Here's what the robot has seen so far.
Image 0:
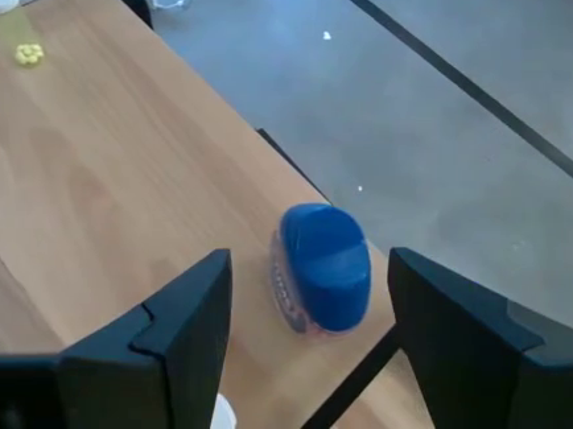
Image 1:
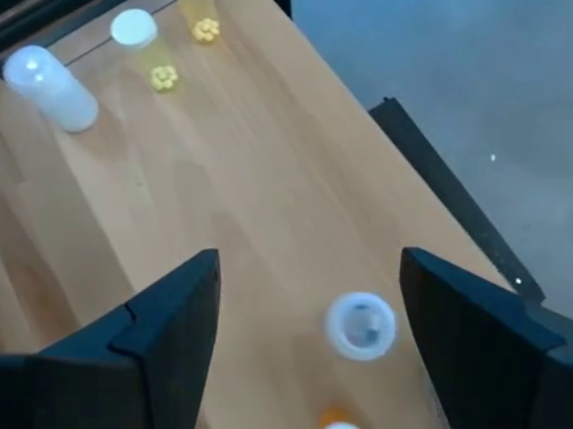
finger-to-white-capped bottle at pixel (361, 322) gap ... 0.11 m
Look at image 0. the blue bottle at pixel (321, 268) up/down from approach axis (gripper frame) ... 0.05 m down
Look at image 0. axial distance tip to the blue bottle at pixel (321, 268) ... 0.08 m
